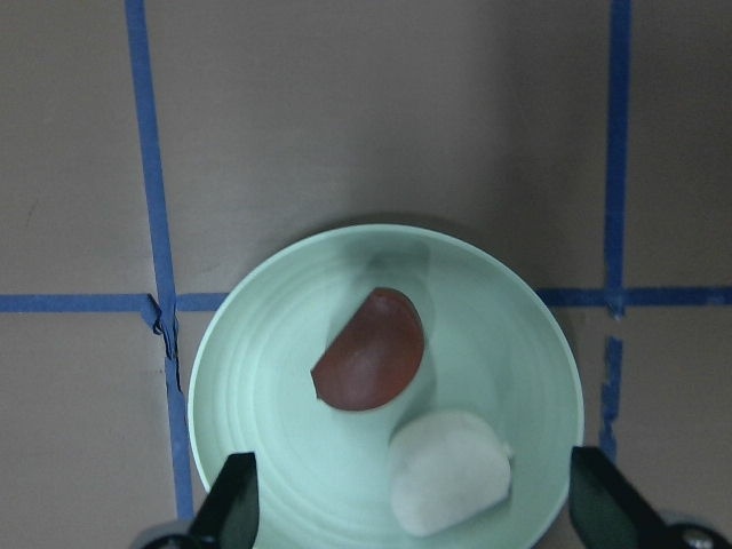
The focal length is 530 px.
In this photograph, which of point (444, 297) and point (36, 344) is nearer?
point (444, 297)

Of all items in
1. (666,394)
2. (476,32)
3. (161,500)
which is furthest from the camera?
(161,500)

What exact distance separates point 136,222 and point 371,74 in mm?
145

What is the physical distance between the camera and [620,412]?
28.9 cm

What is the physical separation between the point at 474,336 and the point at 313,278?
89mm

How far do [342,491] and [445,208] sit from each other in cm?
16.6

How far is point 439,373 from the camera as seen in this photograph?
0.931 feet

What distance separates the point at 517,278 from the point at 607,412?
0.332ft

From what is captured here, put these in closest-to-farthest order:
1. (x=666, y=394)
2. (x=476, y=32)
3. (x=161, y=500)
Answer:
(x=476, y=32), (x=666, y=394), (x=161, y=500)

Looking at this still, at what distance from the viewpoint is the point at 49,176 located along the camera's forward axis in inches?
11.06

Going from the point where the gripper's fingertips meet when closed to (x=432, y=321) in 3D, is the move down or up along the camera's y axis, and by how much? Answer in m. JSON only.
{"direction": "up", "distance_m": 0.034}

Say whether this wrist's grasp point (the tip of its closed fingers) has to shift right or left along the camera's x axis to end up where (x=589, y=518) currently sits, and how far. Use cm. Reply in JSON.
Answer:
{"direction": "right", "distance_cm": 4.3}

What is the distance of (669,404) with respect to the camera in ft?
0.941

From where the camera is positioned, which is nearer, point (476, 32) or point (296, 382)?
point (476, 32)

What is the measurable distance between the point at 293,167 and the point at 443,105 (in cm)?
8.2

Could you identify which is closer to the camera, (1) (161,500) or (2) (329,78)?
(2) (329,78)

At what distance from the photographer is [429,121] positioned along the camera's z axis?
26.8 centimetres

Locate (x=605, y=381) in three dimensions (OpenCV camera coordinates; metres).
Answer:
(0.128, 0.057, 0.286)

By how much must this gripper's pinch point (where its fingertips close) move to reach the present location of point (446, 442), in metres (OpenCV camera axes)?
(0.025, 0.023, 0.097)

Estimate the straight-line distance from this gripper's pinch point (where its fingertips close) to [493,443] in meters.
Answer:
0.113

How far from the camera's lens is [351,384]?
9.59 inches

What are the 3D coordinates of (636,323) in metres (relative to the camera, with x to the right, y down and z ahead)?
(0.141, 0.025, 0.281)

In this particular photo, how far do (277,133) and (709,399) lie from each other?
27.1 cm

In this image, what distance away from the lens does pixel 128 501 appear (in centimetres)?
31.0

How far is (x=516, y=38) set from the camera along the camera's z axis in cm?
26.0

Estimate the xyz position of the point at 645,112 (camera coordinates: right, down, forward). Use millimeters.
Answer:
(137, -82, 263)

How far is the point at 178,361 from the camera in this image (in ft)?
0.968
